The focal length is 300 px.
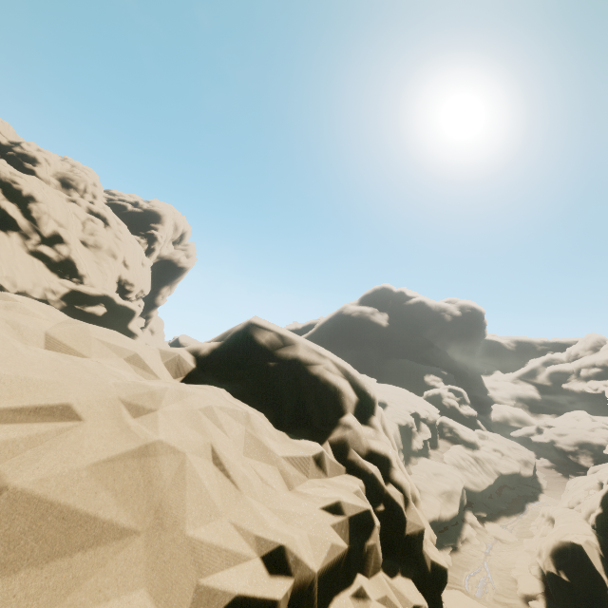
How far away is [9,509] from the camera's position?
180 centimetres

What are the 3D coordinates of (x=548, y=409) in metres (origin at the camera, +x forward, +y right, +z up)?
(75.75, 60.96, -26.39)

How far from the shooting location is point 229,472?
3205mm

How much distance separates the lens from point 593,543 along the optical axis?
65.5ft

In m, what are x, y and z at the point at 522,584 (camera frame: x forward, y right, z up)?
(22.39, 16.06, -20.68)

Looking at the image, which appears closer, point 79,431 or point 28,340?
point 79,431

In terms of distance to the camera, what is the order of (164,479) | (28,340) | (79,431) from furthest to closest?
(28,340), (164,479), (79,431)

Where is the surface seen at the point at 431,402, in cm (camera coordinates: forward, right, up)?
(5141, 2161, -1663)

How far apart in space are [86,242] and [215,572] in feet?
155

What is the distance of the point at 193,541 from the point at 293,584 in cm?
102

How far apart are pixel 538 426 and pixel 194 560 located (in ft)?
233

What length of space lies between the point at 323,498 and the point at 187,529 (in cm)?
200

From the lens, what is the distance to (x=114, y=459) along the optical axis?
2.39m

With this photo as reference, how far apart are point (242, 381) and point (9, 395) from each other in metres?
3.59

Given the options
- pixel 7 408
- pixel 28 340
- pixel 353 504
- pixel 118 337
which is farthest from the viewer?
pixel 118 337

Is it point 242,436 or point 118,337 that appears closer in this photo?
point 242,436

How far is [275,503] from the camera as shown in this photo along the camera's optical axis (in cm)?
344

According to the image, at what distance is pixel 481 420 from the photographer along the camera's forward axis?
169 ft

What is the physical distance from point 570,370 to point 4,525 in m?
104

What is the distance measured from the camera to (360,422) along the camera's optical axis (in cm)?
630

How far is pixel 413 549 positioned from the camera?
4898 mm

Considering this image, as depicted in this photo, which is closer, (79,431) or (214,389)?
(79,431)

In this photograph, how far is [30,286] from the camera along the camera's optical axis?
2975 centimetres
